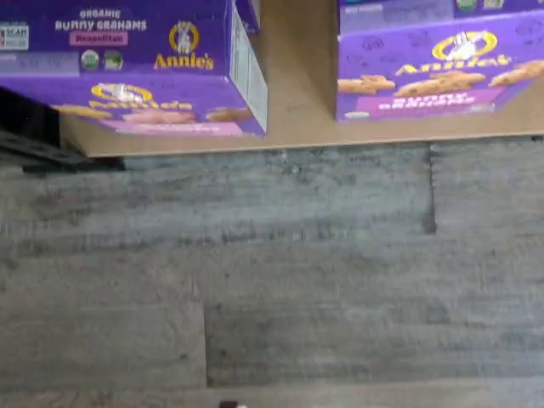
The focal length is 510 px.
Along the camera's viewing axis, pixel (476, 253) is 509 mm out.
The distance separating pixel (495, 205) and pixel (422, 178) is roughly 76 mm.
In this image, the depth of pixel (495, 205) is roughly 510 mm.
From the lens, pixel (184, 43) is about 267 mm away.
